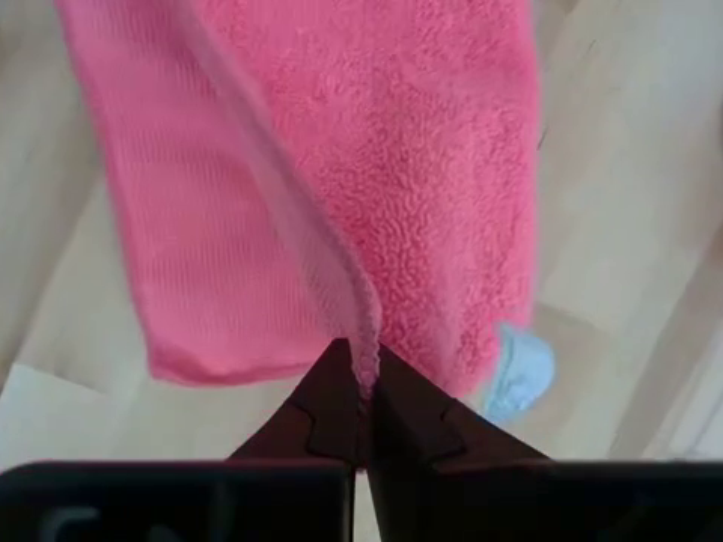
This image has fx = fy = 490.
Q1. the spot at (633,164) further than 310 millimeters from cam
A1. No

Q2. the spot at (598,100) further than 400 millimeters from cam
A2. No

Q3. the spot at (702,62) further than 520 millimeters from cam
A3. No

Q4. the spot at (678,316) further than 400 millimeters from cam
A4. No

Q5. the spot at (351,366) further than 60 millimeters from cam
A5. Yes

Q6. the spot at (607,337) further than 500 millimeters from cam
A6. No

